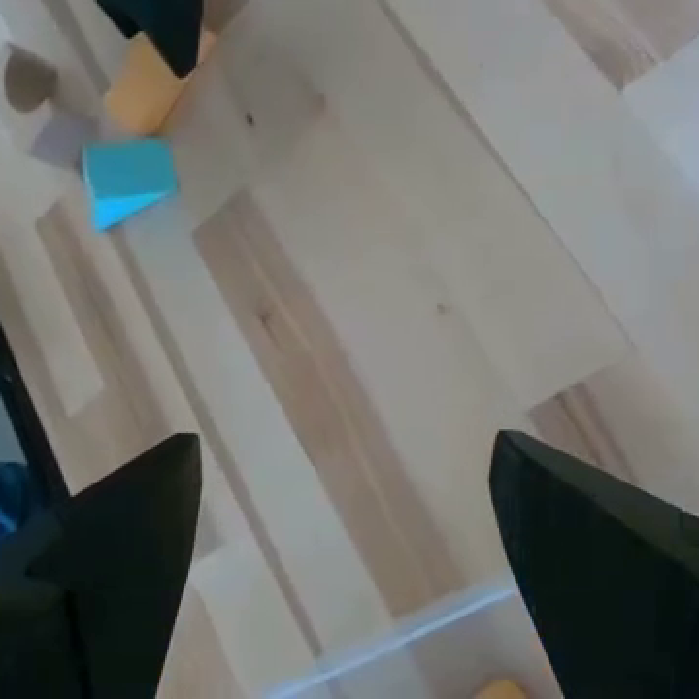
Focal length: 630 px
Operator: Before I pick it up, is the blue block wider than 9 centimetres?
Robot: No.
Operator: What is the depth value of the blue block? Round it. Spell it out.
Robot: Thirty-one centimetres.
